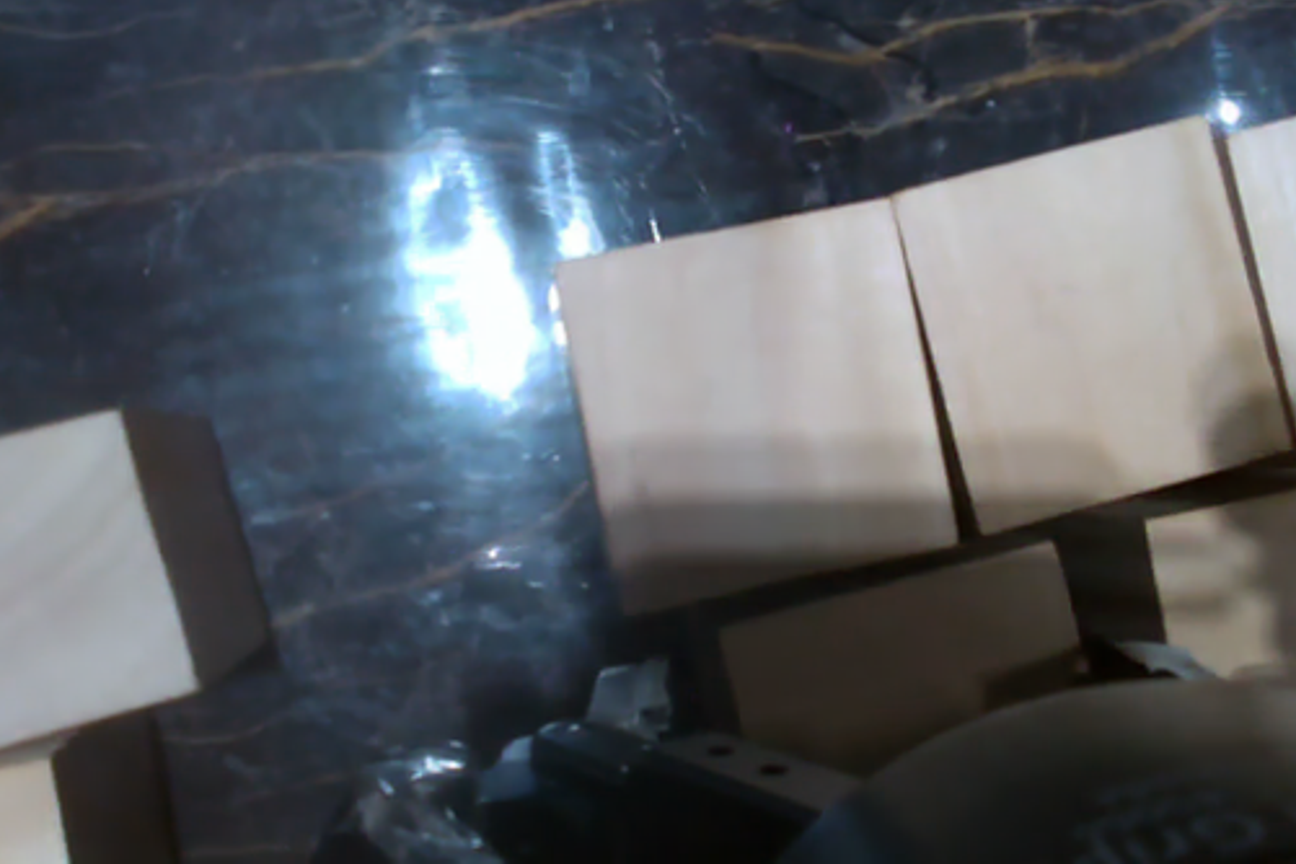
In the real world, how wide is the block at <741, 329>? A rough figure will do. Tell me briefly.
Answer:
To fit around the block at <741, 329>, the fingers should spread 58 millimeters.
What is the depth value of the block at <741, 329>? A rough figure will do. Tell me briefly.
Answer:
The range from the camera to the block at <741, 329> is 194 millimeters.
